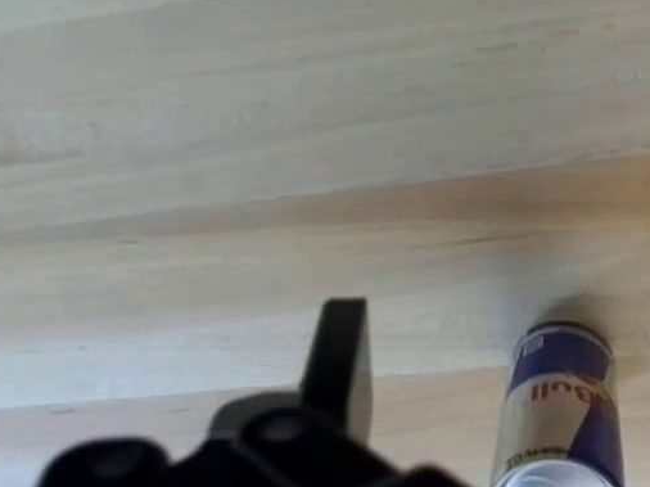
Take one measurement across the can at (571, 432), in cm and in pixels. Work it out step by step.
Physical size ≈ 5.3 cm
Edges: (497, 440), (620, 428)
Size in the image = √((620 - 497)² + (440 - 428)²) = 124 px
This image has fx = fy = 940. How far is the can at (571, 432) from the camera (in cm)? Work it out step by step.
Distance from the camera = focal length × physical size / size in the image = 940 × 5.3 / 124 = 40.2 cm
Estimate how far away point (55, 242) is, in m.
0.499
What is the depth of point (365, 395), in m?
0.151
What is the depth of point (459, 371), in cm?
48.7
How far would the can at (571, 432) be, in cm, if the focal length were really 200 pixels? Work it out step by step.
Distance from the camera = focal length × physical size / size in the image = 200 × 5.3 / 124 = 8.5 cm
